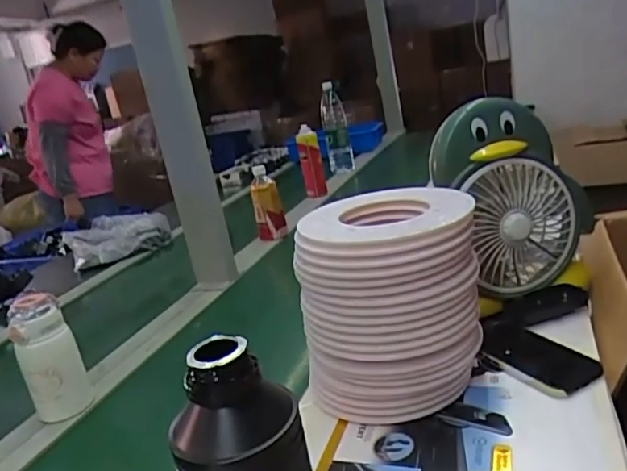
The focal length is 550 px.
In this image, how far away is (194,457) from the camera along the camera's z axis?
0.333 metres

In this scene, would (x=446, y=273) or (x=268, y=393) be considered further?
(x=446, y=273)

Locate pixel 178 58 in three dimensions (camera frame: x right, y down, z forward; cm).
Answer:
(-26.8, -35.2, 108.7)

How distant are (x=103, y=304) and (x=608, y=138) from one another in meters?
1.941

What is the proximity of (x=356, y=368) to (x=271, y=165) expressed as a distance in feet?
6.858

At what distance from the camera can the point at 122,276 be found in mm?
1440

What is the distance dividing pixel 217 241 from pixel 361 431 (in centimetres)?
74.3

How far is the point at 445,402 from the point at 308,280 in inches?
7.92

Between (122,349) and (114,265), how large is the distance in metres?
0.562

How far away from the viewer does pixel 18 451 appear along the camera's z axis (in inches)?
27.14

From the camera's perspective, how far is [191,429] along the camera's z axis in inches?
13.39

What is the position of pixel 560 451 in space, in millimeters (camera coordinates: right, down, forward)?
(238, 207, 526)

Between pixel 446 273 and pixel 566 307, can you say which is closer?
pixel 446 273

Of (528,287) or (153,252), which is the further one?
(153,252)

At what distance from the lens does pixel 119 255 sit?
1.458 metres

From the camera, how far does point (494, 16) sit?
264.7cm

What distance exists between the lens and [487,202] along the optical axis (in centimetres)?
75.1

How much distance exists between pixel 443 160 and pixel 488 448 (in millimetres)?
402

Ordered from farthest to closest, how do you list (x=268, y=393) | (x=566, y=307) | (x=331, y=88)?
(x=331, y=88), (x=566, y=307), (x=268, y=393)

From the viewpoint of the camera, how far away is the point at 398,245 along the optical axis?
1.720ft

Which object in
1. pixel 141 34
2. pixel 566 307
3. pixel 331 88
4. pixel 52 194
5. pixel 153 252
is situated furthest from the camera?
pixel 52 194

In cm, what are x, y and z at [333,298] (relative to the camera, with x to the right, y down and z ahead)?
(2.0, 6.3, 55.5)

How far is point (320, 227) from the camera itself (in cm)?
59.1
